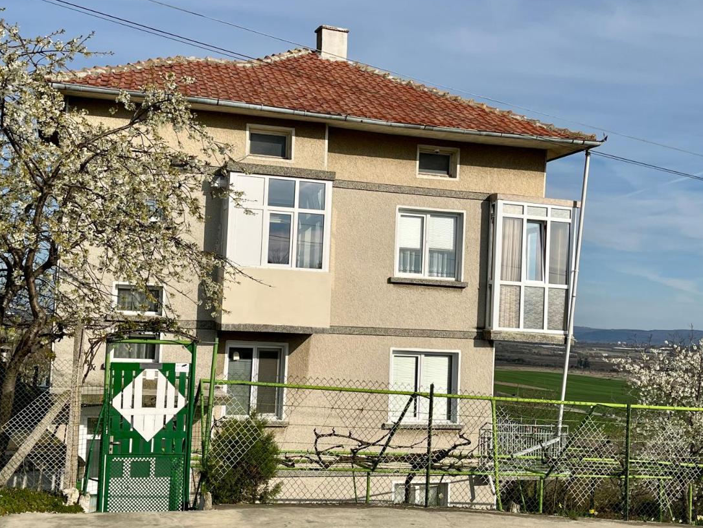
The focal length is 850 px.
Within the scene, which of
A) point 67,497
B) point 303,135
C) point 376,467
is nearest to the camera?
point 67,497

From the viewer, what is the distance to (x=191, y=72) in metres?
16.7

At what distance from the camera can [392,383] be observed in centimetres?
1654

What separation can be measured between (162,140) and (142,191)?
0.95 meters

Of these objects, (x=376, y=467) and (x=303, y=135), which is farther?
(x=303, y=135)

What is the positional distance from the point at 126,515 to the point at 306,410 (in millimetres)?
7162

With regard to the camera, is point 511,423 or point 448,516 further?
point 511,423

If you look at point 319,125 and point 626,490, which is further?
point 319,125

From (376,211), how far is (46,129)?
754 centimetres

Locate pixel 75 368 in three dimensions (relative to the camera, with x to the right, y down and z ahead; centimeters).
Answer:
(-306, 115, 942)

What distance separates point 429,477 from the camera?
10.6 metres

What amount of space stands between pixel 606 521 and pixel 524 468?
3.59m

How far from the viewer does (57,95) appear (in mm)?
10435

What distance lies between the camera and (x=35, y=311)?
990 cm

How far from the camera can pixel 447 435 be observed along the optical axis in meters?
16.5

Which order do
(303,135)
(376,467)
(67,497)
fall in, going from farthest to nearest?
1. (303,135)
2. (376,467)
3. (67,497)

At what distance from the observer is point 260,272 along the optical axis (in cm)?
1520

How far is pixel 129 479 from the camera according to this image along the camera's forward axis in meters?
9.41

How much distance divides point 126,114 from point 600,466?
33.2ft

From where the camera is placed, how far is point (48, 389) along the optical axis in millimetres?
9903

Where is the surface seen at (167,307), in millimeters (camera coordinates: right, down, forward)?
(-2660, 623, 12277)

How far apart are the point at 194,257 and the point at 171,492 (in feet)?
12.4

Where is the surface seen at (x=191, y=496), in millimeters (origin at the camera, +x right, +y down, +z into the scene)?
(-2618, 3800, 13865)
